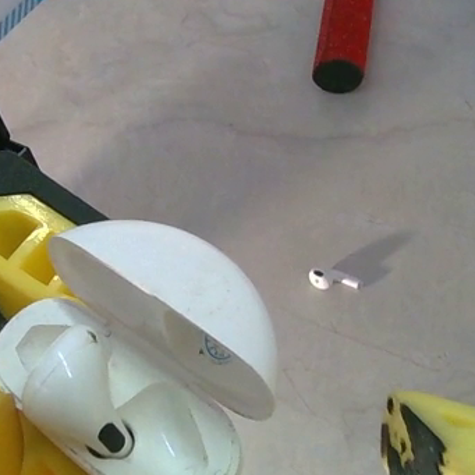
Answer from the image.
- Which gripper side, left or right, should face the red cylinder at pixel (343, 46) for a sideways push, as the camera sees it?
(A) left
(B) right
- B
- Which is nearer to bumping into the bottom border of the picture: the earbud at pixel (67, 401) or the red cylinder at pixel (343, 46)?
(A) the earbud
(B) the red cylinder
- A
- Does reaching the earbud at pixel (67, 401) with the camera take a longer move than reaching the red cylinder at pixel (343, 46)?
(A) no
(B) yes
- A
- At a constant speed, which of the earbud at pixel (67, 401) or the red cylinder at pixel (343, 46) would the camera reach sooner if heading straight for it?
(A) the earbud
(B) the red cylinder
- A
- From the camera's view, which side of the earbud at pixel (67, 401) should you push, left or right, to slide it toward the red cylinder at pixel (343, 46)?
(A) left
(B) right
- A
